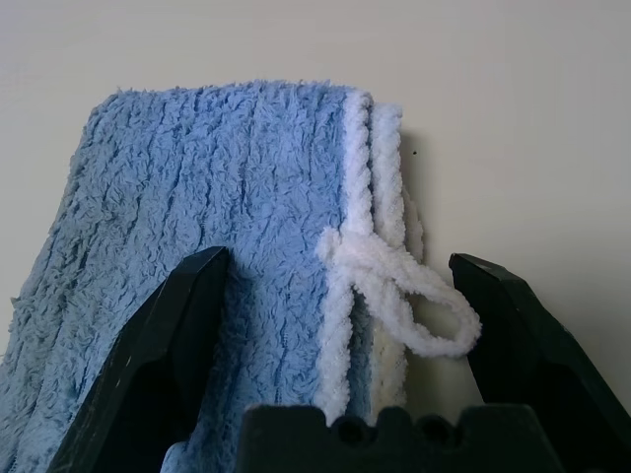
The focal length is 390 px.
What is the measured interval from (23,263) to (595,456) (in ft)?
0.676

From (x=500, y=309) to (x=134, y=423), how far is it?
0.263 ft

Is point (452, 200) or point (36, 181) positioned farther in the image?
point (36, 181)

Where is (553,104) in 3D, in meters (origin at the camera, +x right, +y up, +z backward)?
(0.093, 0.050, -0.146)

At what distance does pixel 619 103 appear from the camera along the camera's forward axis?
0.141 m

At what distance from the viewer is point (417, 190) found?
5.64 inches

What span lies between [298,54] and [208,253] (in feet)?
0.420

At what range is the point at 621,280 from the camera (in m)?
0.115

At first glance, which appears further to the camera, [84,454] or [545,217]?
[545,217]

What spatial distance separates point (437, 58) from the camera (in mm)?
168

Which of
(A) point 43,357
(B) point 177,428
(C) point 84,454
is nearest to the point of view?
(C) point 84,454

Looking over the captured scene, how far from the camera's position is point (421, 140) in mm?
152

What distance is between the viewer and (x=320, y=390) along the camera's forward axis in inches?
3.65

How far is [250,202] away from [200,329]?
41 mm

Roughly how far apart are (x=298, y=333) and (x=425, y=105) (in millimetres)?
111

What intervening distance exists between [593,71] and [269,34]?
0.481 ft

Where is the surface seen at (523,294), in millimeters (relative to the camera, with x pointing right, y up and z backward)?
(49, -13, -88)

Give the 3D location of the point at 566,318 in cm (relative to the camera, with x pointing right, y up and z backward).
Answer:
(7.6, -2.5, -11.4)

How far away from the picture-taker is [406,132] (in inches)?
6.11

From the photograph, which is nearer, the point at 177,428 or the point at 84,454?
the point at 84,454

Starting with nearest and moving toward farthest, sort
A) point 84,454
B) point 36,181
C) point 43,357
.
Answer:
point 84,454, point 43,357, point 36,181

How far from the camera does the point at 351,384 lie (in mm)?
95

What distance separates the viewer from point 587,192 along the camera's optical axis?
5.07 inches
